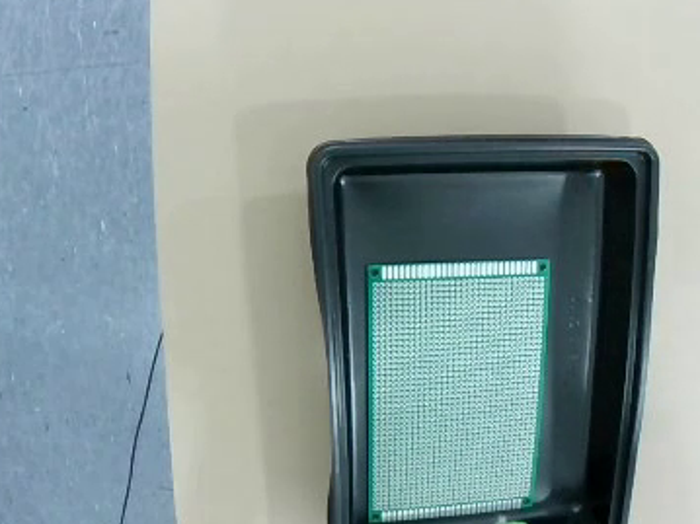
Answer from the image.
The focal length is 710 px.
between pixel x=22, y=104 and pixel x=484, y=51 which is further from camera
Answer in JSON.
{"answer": "pixel x=22, y=104"}
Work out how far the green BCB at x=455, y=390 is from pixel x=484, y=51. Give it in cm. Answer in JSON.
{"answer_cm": 14.2}
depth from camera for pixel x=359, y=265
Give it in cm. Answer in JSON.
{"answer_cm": 28.0}
